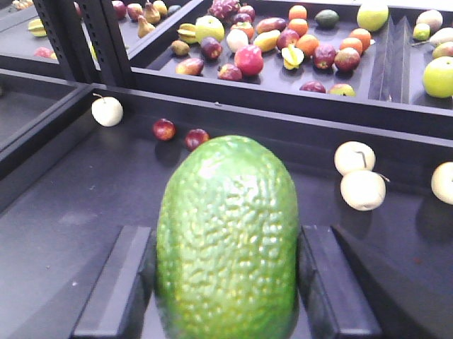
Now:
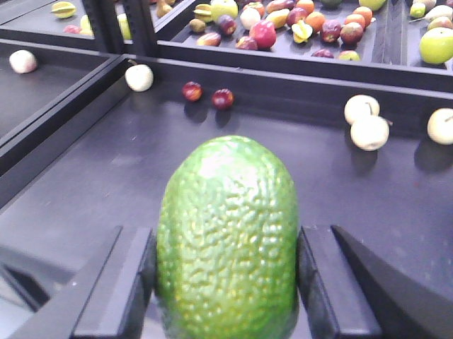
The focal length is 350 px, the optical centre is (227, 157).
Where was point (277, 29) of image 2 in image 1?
[266, 53]
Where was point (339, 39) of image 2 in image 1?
[333, 65]
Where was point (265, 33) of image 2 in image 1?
[251, 60]
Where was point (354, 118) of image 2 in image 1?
[345, 169]
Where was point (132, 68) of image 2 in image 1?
[98, 101]
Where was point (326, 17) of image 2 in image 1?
[320, 39]
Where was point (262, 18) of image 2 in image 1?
[250, 41]
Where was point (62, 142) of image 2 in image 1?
[9, 193]
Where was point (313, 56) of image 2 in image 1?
[302, 90]
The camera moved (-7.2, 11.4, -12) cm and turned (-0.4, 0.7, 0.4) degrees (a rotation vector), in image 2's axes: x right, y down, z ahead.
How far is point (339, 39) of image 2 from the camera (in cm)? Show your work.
In image 1: (333, 65)
Lens distortion: small
Without the rotation = (333, 65) rotated by (0.4, -0.7, -0.4) degrees = (328, 62)
Disparity in y = 62 - 39 = 23 px
Pixels from centre = 62 - 157 = -95 px
Depth = (focal length · move down - pixels from centre · move ahead) / disparity = (350 · 11.4 - (-95) · (-12)) / 23 = (3990 - 1140) / 23 = 2850 / 23 = 123.9 cm
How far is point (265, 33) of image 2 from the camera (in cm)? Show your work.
In image 1: (251, 60)
Lens distortion: small
Without the rotation = (251, 60) rotated by (0.4, -0.7, -0.4) degrees = (246, 57)
Disparity in y = 57 - 33 = 24 px
Pixels from centre = 57 - 157 = -100 px
Depth = (focal length · move down - pixels from centre · move ahead) / disparity = (350 · 11.4 - (-100) · (-12)) / 24 = (3990 - 1200) / 24 = 2790 / 24 = 116.2 cm
